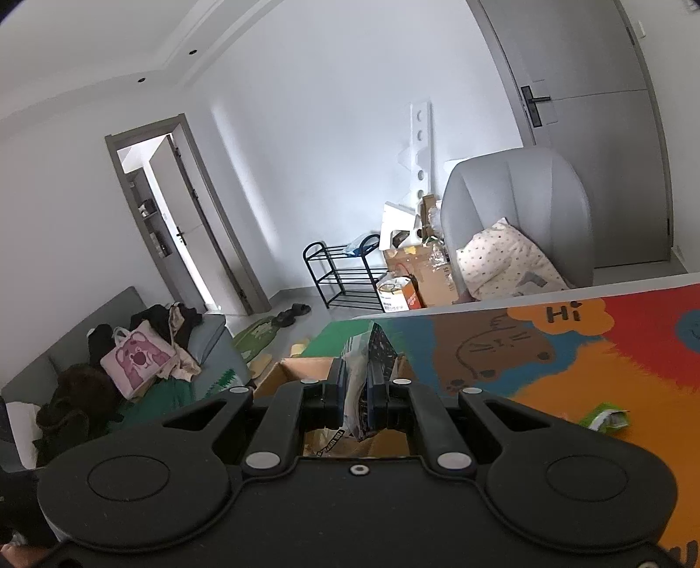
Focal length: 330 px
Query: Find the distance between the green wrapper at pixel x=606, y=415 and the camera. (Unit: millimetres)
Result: 213 millimetres
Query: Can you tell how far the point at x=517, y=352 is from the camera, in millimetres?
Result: 385 millimetres
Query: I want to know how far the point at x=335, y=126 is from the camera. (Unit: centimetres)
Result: 203.0 centimetres
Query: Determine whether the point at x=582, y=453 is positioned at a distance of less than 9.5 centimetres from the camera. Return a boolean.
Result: True
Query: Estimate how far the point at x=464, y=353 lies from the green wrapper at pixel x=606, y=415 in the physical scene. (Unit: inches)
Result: 9.0 inches
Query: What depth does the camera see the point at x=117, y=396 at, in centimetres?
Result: 131.3 centimetres
